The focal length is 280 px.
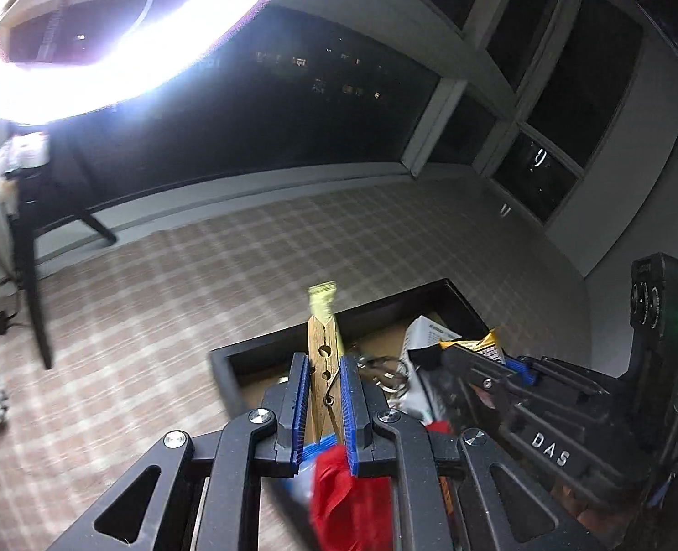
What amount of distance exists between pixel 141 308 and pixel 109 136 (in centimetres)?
22.1

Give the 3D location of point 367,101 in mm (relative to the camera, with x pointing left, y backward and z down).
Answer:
(-63, -497, -360)

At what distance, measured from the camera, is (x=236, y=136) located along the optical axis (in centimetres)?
37.2

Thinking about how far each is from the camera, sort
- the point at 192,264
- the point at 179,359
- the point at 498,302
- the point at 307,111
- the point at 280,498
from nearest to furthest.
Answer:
the point at 280,498 → the point at 179,359 → the point at 192,264 → the point at 307,111 → the point at 498,302

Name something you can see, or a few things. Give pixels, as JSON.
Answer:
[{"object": "small yellowish scrap", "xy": [323, 298]}, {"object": "wooden clothespin", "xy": [323, 344]}]

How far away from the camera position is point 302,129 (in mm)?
451

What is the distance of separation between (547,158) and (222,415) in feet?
4.960

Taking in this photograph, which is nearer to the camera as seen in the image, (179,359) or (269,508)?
(269,508)

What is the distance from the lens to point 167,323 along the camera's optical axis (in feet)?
0.797

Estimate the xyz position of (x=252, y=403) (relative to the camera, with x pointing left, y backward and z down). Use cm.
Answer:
(7.6, -22.1, 11.3)

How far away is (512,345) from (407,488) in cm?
46.7

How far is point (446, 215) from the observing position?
2.166ft

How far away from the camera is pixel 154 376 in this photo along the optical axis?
0.202 metres

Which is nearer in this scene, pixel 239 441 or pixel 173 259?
pixel 239 441

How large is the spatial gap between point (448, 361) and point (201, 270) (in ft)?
0.904

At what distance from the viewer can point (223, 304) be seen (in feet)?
0.929

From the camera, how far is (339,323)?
0.882ft

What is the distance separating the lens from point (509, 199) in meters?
1.183
